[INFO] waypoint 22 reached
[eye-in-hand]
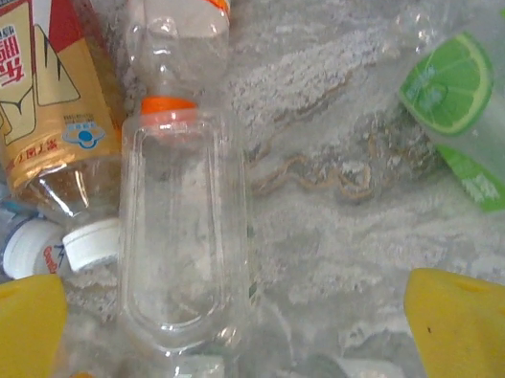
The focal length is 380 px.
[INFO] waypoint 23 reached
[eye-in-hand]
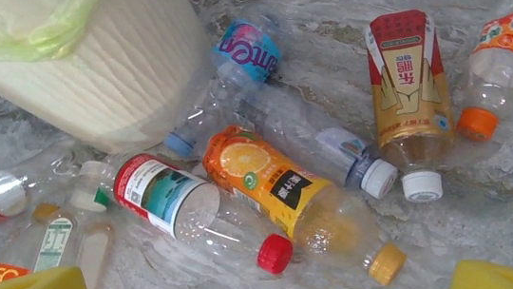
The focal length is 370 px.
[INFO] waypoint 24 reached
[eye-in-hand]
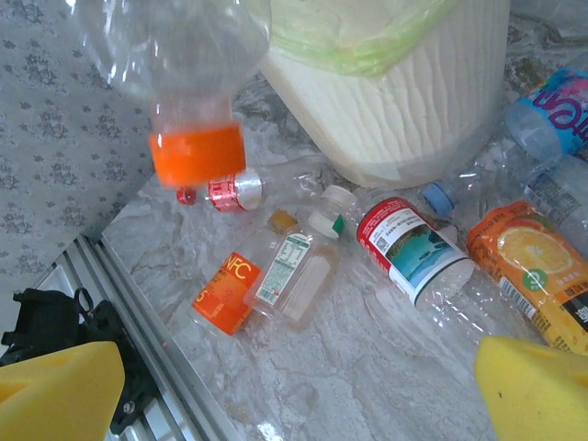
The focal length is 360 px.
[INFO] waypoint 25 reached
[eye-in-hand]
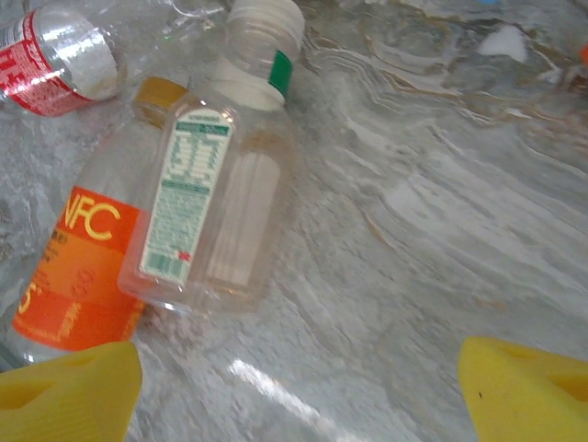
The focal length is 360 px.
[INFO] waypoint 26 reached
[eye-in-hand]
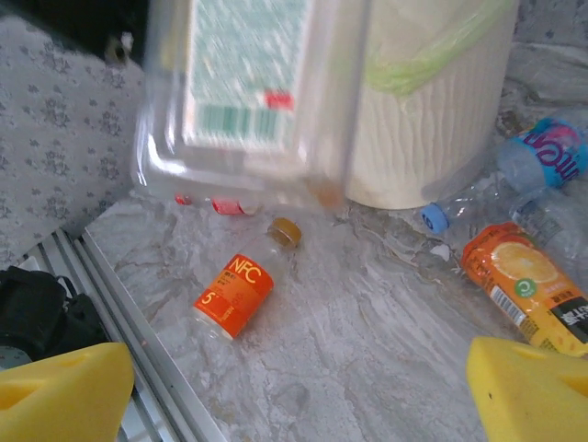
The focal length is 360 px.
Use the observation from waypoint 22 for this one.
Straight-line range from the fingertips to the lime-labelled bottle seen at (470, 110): 12 cm.
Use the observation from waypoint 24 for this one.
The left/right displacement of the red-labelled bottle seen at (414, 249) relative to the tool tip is 10 cm to the right.
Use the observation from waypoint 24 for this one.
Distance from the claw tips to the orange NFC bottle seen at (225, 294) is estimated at 30 cm.
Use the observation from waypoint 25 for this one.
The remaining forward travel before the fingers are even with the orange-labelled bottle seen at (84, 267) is 8 cm.
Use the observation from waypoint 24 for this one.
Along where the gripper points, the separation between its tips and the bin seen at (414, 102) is 24 cm.
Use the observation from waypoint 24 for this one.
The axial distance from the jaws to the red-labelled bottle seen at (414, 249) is 20 cm.
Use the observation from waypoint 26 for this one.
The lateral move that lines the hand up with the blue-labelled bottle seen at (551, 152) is 25 cm to the right.
